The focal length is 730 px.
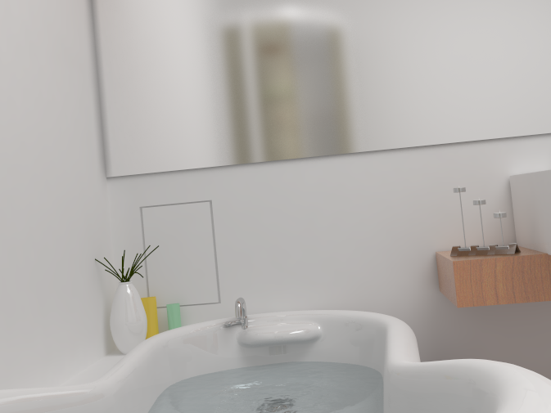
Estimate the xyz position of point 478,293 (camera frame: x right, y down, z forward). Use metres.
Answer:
(0.53, 0.23, 1.93)

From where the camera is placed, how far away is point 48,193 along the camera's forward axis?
1.90m

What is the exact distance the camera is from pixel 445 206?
2287 mm

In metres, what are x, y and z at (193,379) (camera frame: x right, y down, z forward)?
(-0.23, 0.48, 2.06)

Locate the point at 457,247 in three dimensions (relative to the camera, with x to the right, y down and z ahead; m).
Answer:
(0.52, 0.12, 2.10)

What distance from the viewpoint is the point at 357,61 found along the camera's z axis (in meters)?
2.30

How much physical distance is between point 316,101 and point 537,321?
3.16ft

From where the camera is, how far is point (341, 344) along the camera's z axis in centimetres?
213

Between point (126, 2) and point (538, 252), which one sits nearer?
point (538, 252)

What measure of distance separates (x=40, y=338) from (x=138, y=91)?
92 centimetres

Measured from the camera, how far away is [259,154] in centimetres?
233

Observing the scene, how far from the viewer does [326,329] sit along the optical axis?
217cm

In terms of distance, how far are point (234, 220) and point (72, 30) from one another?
2.55 ft

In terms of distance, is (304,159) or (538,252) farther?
(304,159)

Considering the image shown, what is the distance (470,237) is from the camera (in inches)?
89.8

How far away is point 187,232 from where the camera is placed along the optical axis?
2.36 m

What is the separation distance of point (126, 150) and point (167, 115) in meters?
0.18

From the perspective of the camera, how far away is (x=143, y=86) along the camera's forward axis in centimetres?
236

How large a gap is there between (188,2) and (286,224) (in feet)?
2.60

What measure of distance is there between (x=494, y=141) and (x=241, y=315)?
948 mm

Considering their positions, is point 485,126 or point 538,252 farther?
point 485,126
